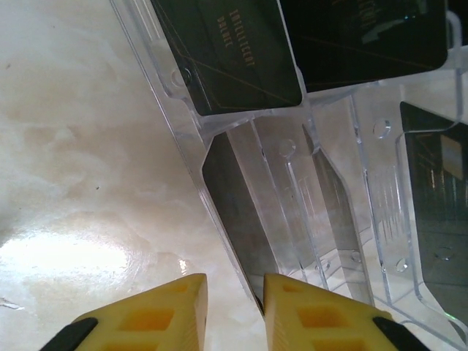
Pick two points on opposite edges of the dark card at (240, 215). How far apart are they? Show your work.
Actual size ~ 1.7 cm
Edges: (222, 223), (255, 210)
Apparent size = sqrt((255 - 222)**2 + (223 - 210)**2) = 35 px
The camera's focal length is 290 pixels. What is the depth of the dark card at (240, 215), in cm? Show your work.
Distance from the camera = focal length * actual size / apparent size = 290 * 1.7 / 35 = 14.1 cm
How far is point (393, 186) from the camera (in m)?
0.156
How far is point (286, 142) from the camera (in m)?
0.134
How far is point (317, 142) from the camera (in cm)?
14.2
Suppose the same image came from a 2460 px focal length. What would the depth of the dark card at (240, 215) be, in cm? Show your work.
Distance from the camera = focal length * actual size / apparent size = 2460 * 1.7 / 35 = 119.5 cm
